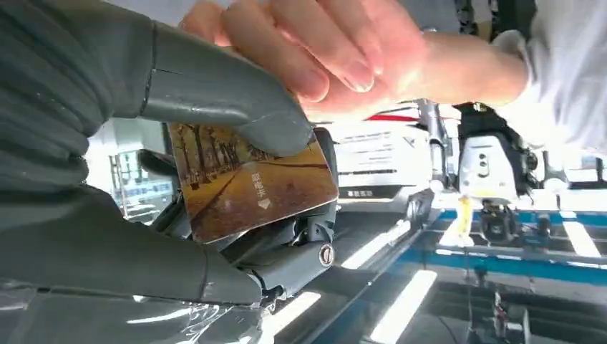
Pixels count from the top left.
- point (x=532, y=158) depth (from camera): 1.63 m
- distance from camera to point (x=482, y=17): 1.81 m
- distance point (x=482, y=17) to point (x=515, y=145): 0.79 m
